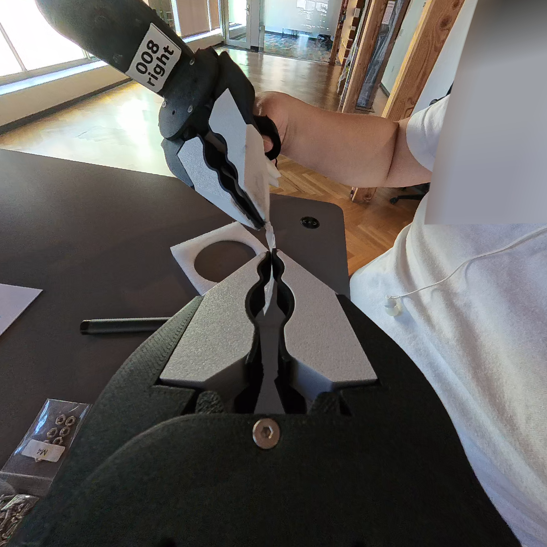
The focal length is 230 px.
Looking at the spot at pixel x=429, y=364 and the spot at pixel x=241, y=434, the one further back is the spot at pixel x=429, y=364.
The distance from the camera to the spot at pixel x=52, y=51 is 3249mm.
In this image, the depth of the spot at pixel x=273, y=115 is roughly 237mm.
A string stretched from the spot at pixel x=375, y=293 to the spot at pixel x=241, y=434 would measure 262mm.
The 3D distance between the spot at pixel x=273, y=115 and the spot at pixel x=53, y=409 comes to 349mm.
Looking through the camera, the spot at pixel x=106, y=313 is about 270mm away.
